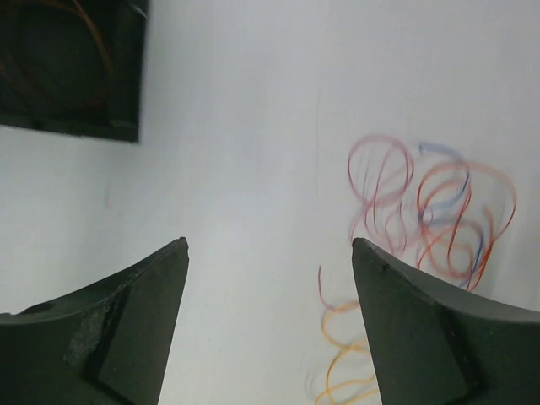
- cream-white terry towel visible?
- No
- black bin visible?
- Yes
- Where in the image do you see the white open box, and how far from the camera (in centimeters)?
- This image doesn't seem to have a white open box in it.
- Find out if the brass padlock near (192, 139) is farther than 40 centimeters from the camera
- The camera can't see the brass padlock from here.
